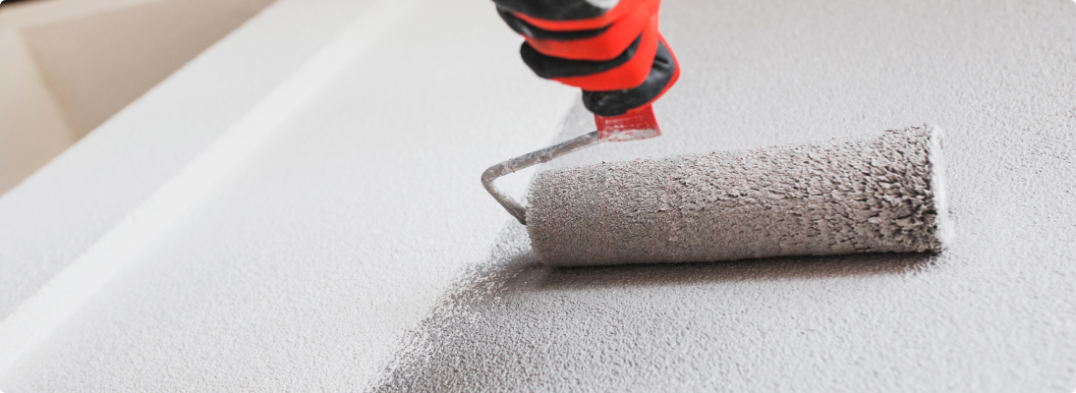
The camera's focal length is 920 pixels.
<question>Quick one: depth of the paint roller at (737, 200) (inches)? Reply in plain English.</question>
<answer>The image puts the paint roller at (737, 200) at a depth of 19.8 inches.</answer>
